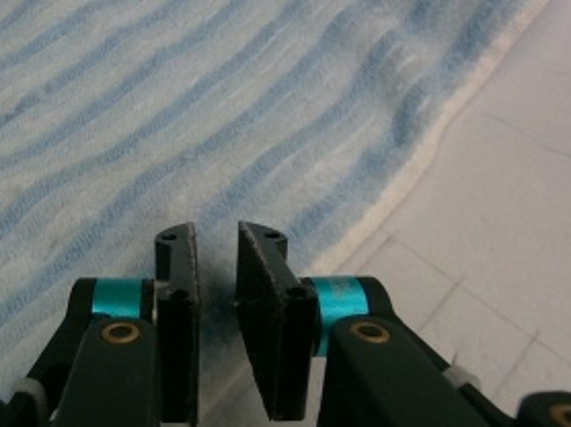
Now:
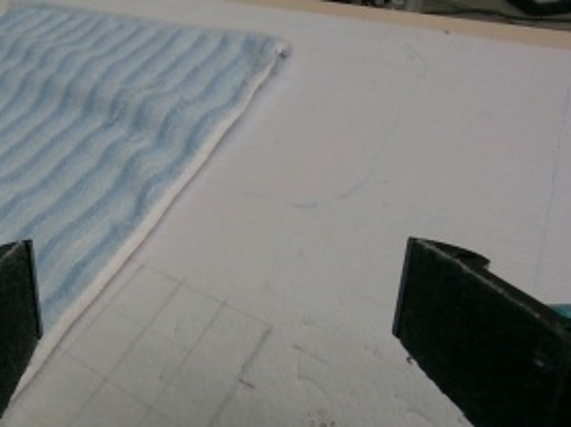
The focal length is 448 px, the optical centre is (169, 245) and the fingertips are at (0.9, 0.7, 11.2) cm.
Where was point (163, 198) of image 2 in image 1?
[439, 119]
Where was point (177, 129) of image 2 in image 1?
[448, 5]
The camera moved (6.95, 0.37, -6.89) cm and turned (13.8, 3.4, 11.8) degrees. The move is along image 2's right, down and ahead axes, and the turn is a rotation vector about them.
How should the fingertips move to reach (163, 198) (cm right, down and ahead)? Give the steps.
Match in image 1: (439, 119)
Lens distortion: small
Corrected for the turn = (439, 119) rotated by (-13.8, -3.4, -11.8) degrees = (374, 186)
Disparity in x = 374 - 163 = 211 px
Pixels from centre = 374 - 169 = 205 px
Depth = (focal length * move right - pixels from centre * move ahead) / disparity = (448 * 6.95 - 205 * (-6.89)) / 211 = (3113.6 - (-1412.45)) / 211 = 4526.05 / 211 = 21.5 cm
Right of the camera = (x - centre x) * depth / focal length = (163 - 169) * 21.5 / 448 = -0.3 cm
Down from the camera = (y - centre y) * depth / focal length = (198 - 245) * 21.5 / 448 = -2.3 cm
From the fingertips = (right, down, depth) - fingertips = (-0.3, -2.3, 21.5) - (0.9, 0.7, 11.2) = (-1.2, -3.0, 10.3) cm
Would closing now pinch that exact spot? no
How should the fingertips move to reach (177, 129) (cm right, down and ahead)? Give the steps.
Match in image 1: (448, 5)
Lens distortion: small
Corrected for the turn = (448, 5) rotated by (-13.8, -3.4, -11.8) degrees = (350, 93)
Disparity in x = 350 - 177 = 173 px
Pixels from centre = 350 - 169 = 181 px
Depth = (focal length * move right - pixels from centre * move ahead) / disparity = (448 * 6.95 - 181 * (-6.89)) / 173 = (3113.6 - (-1247.09)) / 173 = 4360.69 / 173 = 25.2 cm
Right of the camera = (x - centre x) * depth / focal length = (177 - 169) * 25.2 / 448 = 0.5 cm
Down from the camera = (y - centre y) * depth / focal length = (129 - 245) * 25.2 / 448 = -6.5 cm
From the fingertips = (right, down, depth) - fingertips = (0.5, -6.5, 25.2) - (0.9, 0.7, 11.2) = (-0.4, -7.2, 14.0) cm
Would closing now pinch that exact spot? no
